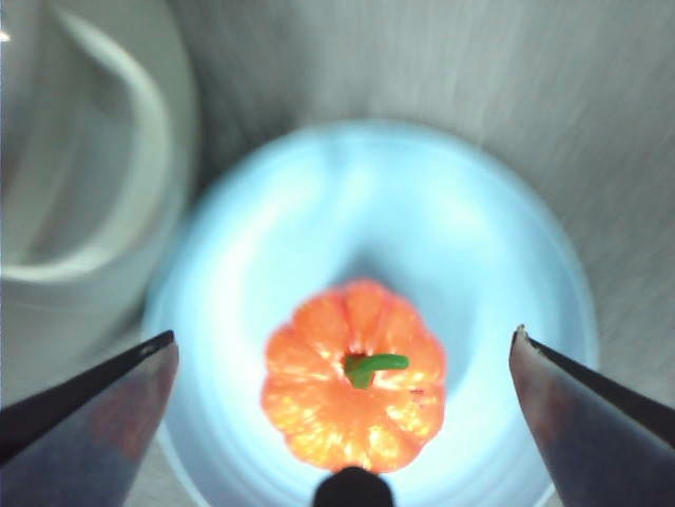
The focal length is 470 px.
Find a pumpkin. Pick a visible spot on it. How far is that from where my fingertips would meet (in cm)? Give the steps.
Where the fingertips would meet: at (345, 343), depth ≈ 13.4 cm
Pumpkin: at (354, 391), depth ≈ 18.3 cm
Forward = object depth − fingertip depth = 18.3 − 13.4 = 4.9 cm
Right of the fingertips ≈ 0.4 cm
Down from the fingertips ≈ 2.8 cm
Distance = √(forward² + right² + down²) = √(4.9² + 0.4² + 2.8²) = 5.7 cm
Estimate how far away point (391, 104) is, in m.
0.25
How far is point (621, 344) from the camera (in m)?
0.23
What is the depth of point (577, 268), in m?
0.24
